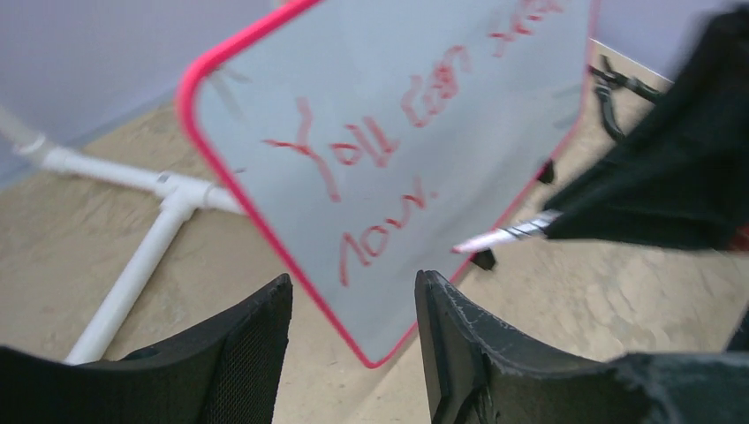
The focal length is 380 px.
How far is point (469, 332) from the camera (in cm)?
9.2
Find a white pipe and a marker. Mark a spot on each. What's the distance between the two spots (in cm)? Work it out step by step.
White pipe: at (108, 320), depth ≈ 36.2 cm
Marker: at (508, 234), depth ≈ 22.7 cm
Offset across the image ≈ 35.1 cm
Depth offset = 36.2 − 22.7 = 13.5 cm
Distance = √(offset across the image² + depth offset²) = √(35.1² + 13.5²) = 37.6 cm
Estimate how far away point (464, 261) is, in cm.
39.8
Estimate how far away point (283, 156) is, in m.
0.19
